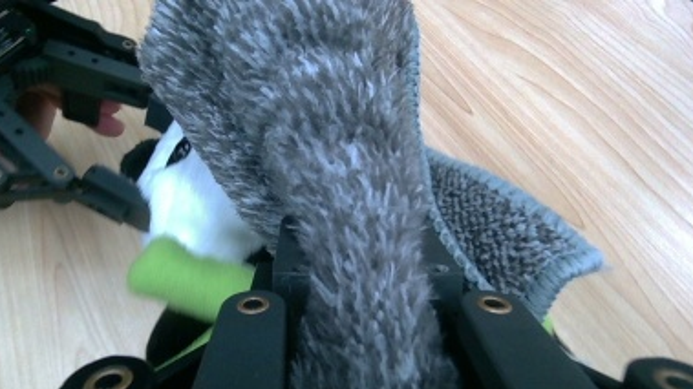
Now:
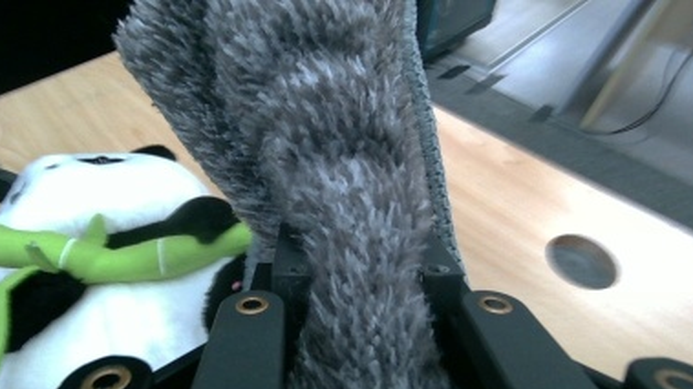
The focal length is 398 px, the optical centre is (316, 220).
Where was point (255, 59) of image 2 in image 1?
moved
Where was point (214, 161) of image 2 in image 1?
moved
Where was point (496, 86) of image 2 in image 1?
out of view
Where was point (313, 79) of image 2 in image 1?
moved
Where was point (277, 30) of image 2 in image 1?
moved
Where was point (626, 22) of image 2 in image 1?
out of view
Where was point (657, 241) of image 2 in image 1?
out of view
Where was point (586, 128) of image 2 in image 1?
out of view
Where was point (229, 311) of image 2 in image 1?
on the gripper
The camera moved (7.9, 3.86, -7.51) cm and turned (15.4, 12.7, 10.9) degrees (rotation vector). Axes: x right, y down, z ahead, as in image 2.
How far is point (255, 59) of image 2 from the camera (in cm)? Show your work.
Same point in image 1: it moved, so can't triangulate
Depth ~ 8.8 cm
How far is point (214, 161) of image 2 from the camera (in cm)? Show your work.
Same point in image 1: it moved, so can't triangulate
Depth ~ 10.3 cm
